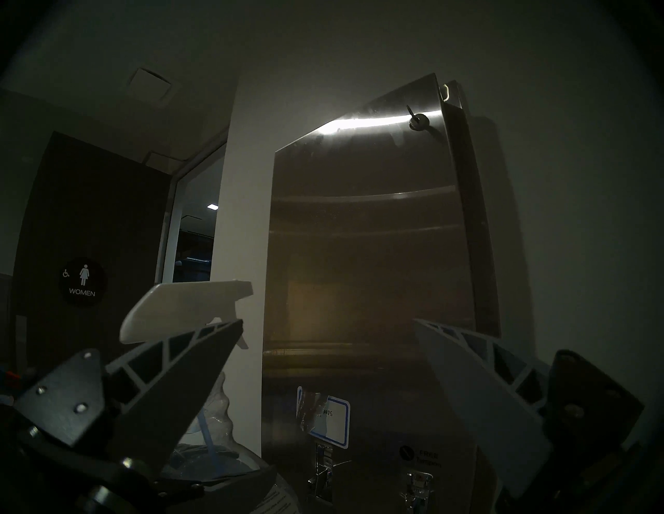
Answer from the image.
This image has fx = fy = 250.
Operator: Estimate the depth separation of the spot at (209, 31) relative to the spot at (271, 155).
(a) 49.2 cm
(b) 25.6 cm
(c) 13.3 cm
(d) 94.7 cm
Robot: a
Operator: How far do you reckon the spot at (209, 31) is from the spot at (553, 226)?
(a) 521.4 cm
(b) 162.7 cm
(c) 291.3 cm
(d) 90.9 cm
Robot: b
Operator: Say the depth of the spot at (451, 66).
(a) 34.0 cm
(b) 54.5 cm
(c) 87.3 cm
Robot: a
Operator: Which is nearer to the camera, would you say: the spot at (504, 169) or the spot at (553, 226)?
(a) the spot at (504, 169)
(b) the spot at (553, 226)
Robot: b
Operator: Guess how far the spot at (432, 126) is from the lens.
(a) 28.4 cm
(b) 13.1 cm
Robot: a
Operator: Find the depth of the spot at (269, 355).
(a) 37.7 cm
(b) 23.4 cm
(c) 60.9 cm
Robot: a
